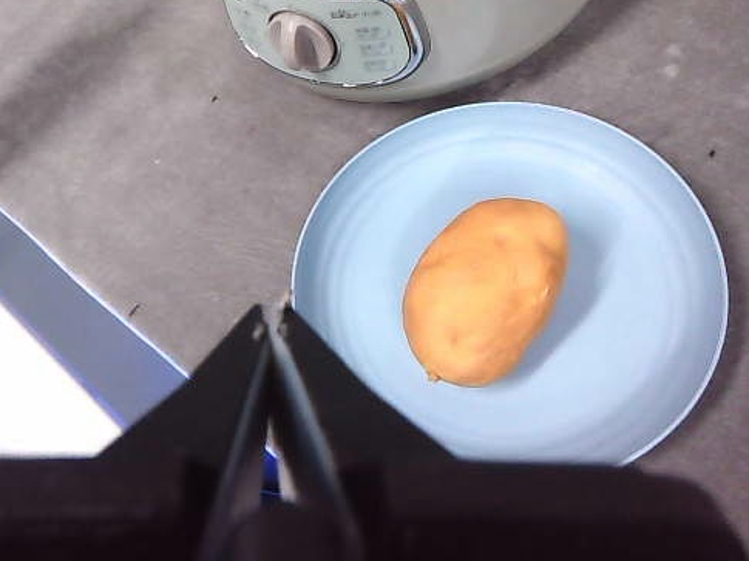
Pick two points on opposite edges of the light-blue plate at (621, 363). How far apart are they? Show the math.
Real size ≈ 19.8 cm
Edge pixels: (362, 153), (690, 409)
Size in pixels = √((690 - 362)² + (409 - 153)²) = 416 px
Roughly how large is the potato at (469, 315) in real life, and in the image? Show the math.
Real size ≈ 9.2 cm
Edge pixels: (438, 379), (528, 199)
Size in pixels = √((528 - 438)² + (379 - 199)²) = 201 px
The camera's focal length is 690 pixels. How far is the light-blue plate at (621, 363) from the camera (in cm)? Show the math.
Depth = focal length · real size / size in pixels = 690 · 19.8 / 416 = 32.8 cm
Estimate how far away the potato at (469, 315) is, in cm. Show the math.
Depth = focal length · real size / size in pixels = 690 · 9.2 / 201 = 31.6 cm
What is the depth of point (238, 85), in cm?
48.9
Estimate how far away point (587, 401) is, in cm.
31.7
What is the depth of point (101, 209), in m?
0.474
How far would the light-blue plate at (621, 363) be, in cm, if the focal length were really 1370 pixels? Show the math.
Depth = focal length · real size / size in pixels = 1370 · 19.8 / 416 = 65.2 cm
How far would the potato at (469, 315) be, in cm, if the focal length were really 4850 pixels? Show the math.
Depth = focal length · real size / size in pixels = 4850 · 9.2 / 201 = 222.0 cm
